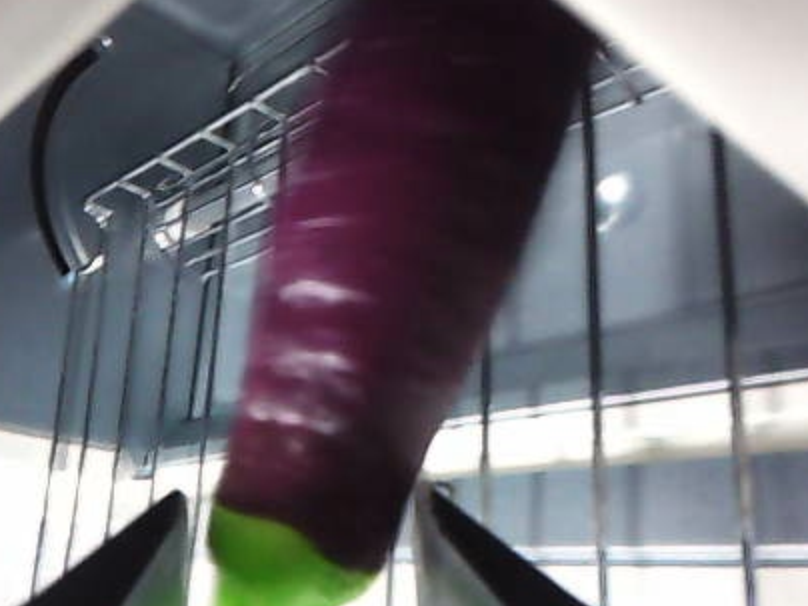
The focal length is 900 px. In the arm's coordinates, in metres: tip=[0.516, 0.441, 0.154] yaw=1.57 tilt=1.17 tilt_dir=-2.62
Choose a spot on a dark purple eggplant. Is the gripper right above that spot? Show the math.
Dark purple eggplant: pixel (403, 241)
Going straight down, the gripper lands at: (306, 510)
Gap right in the picture: about 0.035 m
Gap up in the picture: about 0.023 m
Picture right, in the arm's axes = (cos(yaw), sin(yaw)) = (cos(1.57), sin(1.57)) = (0.001, 1.000)
Picture up, in the arm's axes = (-sin(yaw), cos(yaw)) = (-1.000, 0.001)
Move = gap right * picture right + gap up * picture up = 0.035 * (0.001, 1.000) + 0.023 * (-1.000, 0.001) = (-0.023, 0.035) m
New position = tip + move = (0.516, 0.441) + (-0.023, 0.035) = (0.493, 0.476) m
Length of the move = sqrt((-0.023)^2 + 0.035^2) = 0.042 m
Lined up (within 0.02 m)? 0.042 >= 0.02, so no
